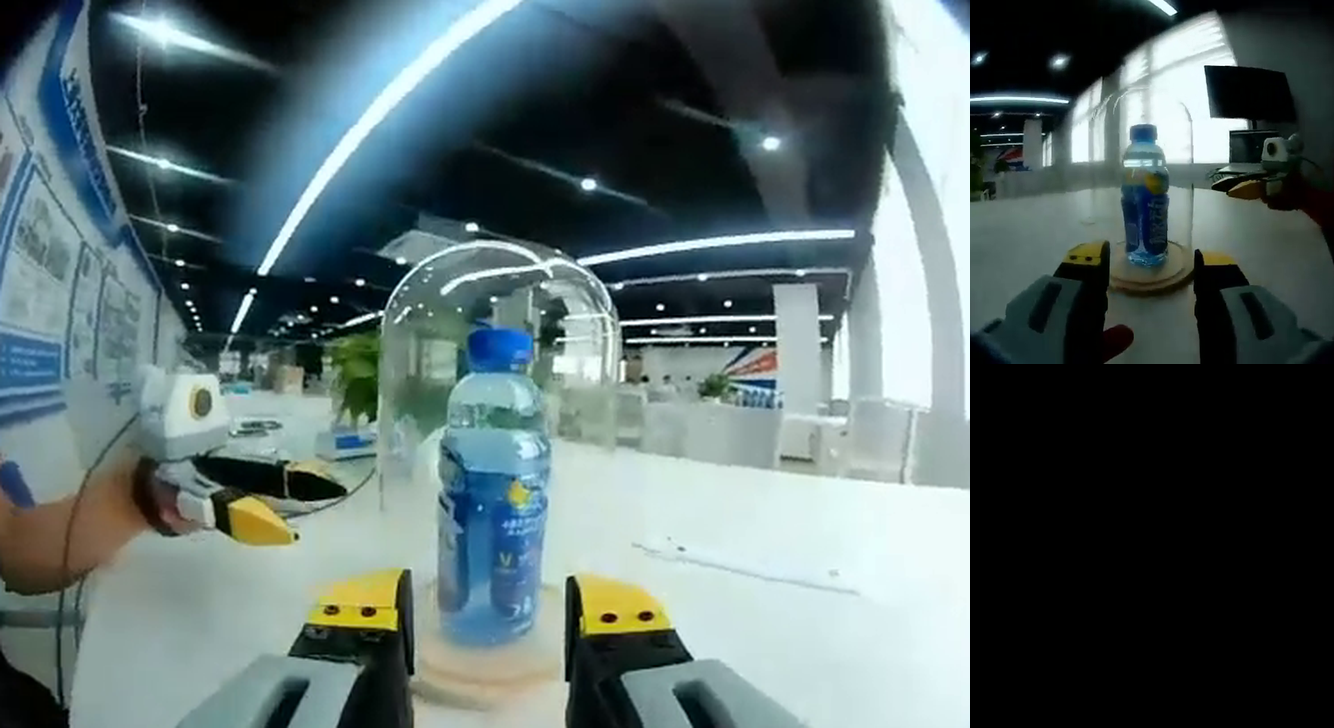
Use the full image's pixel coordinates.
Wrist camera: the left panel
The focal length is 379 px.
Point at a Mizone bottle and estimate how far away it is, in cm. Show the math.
Location: (494, 498)
Edge pixels: (439, 486), (548, 486)
Apparent size = 548 - 439 = 109 px
Physical size: about 6.5 cm
Distance from the camera = focal length * physical size / apparent size = 379 * 6.5 / 109 = 22.6 cm
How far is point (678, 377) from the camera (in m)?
4.87
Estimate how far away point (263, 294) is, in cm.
454.0
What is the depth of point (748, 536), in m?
0.41
